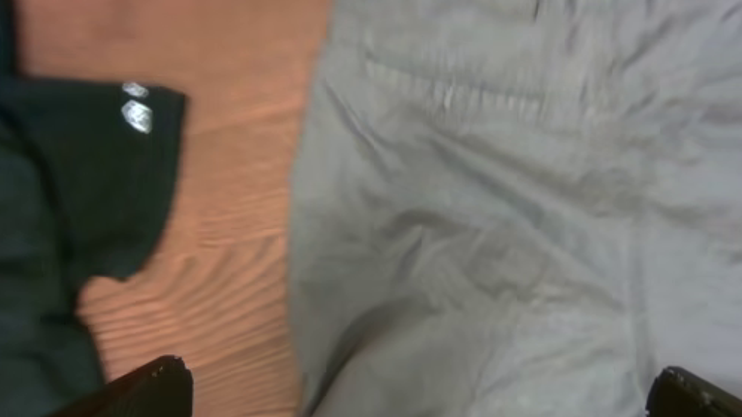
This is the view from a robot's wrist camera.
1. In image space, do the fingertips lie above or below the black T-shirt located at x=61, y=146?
below
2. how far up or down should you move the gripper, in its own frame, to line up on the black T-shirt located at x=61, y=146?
3.9 cm down
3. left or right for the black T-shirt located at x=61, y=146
left
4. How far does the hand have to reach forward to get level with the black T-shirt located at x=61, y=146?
26.5 cm
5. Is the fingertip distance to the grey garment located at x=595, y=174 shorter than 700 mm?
yes
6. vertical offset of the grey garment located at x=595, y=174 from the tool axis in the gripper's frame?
5.8 cm down
